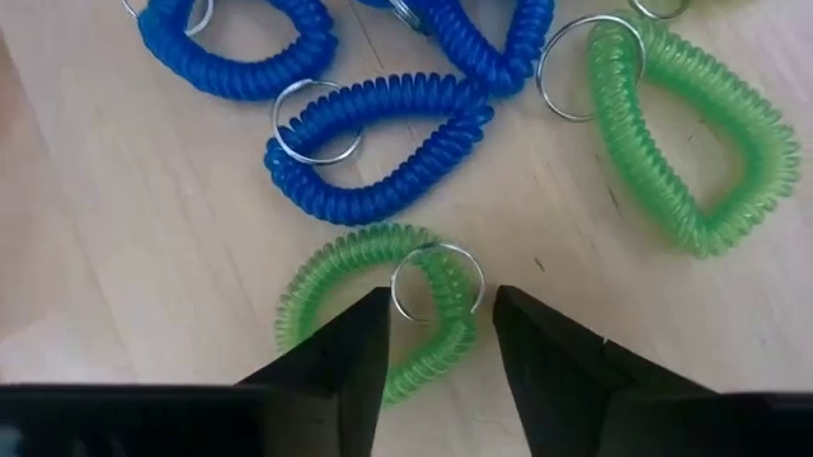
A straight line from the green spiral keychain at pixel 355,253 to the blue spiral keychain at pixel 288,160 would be 1.2 in long.
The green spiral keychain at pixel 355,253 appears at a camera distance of 4.3 in.
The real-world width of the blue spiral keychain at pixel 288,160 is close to 1.4 in.
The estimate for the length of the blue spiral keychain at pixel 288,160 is 2.2 in.
